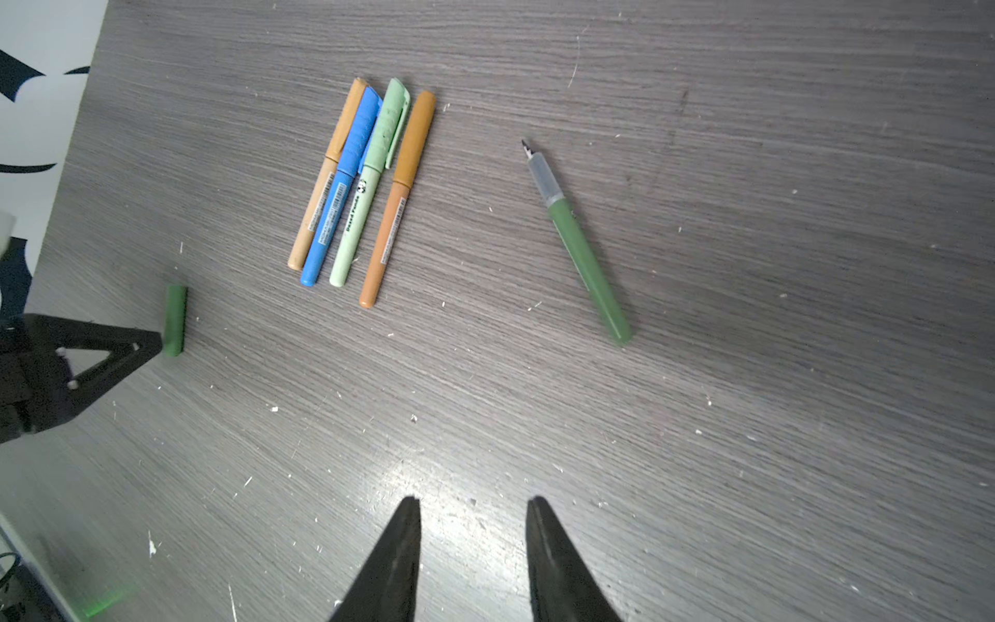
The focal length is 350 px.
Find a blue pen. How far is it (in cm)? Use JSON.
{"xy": [354, 150], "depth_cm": 24.5}
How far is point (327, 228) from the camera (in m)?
0.251
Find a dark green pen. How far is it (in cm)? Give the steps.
Pixel: (561, 214)
Opposite edges: (526, 143), (625, 342)
Size in the image = sqrt((625 - 526)^2 + (342 - 143)^2) = 222 px
Actual size: about 12.0 cm
Distance = focal length * actual size / size in the image = 350 * 12.0 / 222 = 18.9 cm
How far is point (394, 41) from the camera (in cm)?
25.4
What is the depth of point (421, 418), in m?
0.223
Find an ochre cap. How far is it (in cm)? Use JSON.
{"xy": [423, 111], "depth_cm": 22.7}
